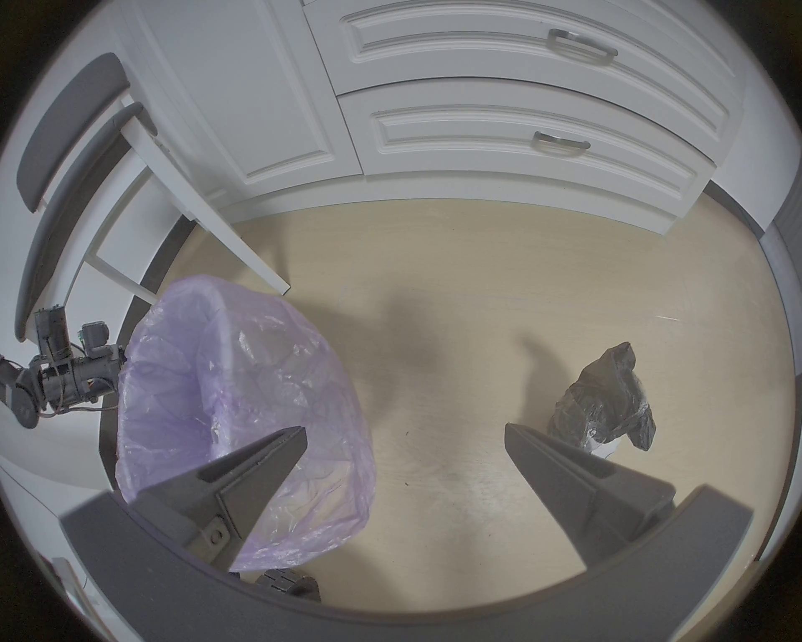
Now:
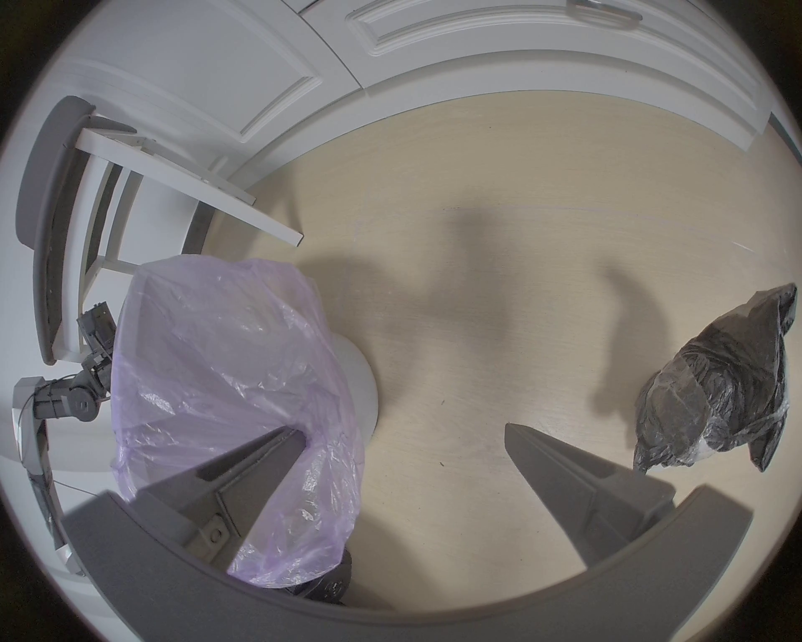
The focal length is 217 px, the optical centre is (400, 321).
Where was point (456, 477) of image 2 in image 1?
[419, 493]
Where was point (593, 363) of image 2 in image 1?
[515, 402]
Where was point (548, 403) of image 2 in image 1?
[484, 431]
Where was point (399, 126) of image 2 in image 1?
[385, 212]
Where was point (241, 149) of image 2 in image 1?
[242, 189]
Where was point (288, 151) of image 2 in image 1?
[282, 204]
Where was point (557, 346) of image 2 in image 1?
[489, 391]
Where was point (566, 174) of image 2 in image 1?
[502, 272]
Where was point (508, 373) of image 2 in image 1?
[455, 410]
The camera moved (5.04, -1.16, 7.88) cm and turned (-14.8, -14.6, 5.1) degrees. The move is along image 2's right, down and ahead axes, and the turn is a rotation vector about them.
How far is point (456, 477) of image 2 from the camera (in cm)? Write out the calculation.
In image 1: (419, 493)
Lens distortion: too large to triangulate
Depth by eye: about 20.6 cm
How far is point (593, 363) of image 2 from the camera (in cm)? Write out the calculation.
In image 1: (515, 402)
Lens distortion: too large to triangulate
Depth by eye: about 16.5 cm
